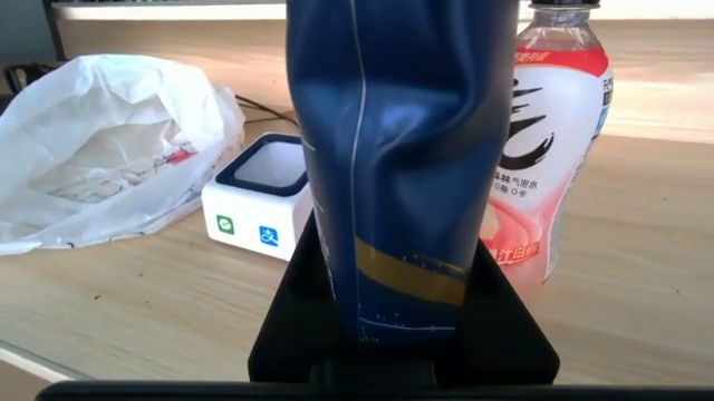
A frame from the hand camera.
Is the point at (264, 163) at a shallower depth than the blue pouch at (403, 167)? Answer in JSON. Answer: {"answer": false}
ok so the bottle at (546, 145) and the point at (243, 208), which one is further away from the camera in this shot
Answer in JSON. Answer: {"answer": "point at (243, 208)"}
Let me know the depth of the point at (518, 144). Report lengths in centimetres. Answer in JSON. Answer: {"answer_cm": 19.6}
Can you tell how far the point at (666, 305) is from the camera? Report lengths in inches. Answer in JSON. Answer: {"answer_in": 10.4}
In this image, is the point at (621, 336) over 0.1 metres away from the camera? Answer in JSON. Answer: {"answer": true}
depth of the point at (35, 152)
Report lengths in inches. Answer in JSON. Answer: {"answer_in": 17.4}
